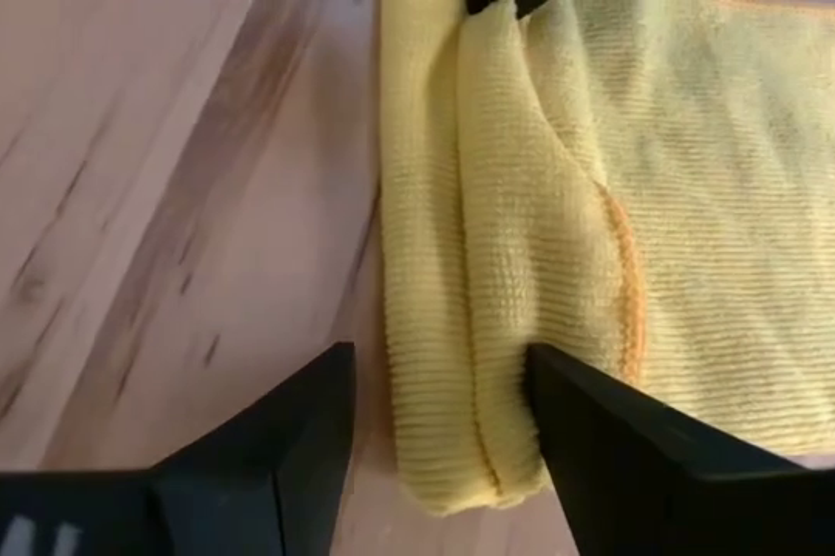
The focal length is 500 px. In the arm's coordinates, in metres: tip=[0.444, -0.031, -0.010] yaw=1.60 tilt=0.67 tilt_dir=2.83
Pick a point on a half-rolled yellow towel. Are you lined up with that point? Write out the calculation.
Half-rolled yellow towel: at (546, 278)
Spot straight below the gripper: (442, 365)
Gap right in the image ≈ 0.021 m
Gap up in the image ≈ 0.018 m
Image right, in the arm's axes = (cos(yaw), sin(yaw)) = (cos(1.60), sin(1.60)) = (-0.029, 1.000)
Image up, in the arm's axes = (-sin(yaw), cos(yaw)) = (-1.000, -0.029)
Move = gap right × image right + gap up × image up = 0.021 × (-0.029, 1.000) + 0.018 × (-1.000, -0.029) = (-0.019, 0.020) m
New position = tip + move = (0.444, -0.031) + (-0.019, 0.020) = (0.425, -0.011) m
Distance to move = √((-0.019)² + 0.020²) = 0.028 m
Lined up (within 0.02 m)? 0.028 ≥ 0.02, so no
